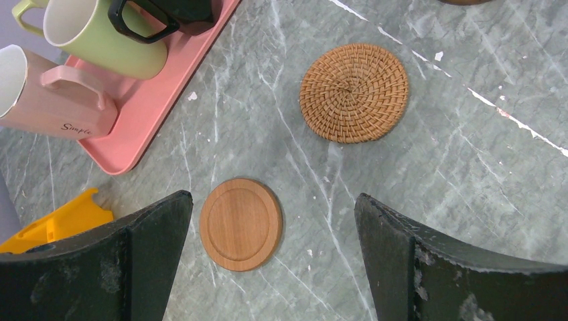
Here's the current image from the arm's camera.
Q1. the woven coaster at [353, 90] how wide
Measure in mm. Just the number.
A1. 98

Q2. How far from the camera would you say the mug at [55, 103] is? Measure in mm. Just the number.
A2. 298

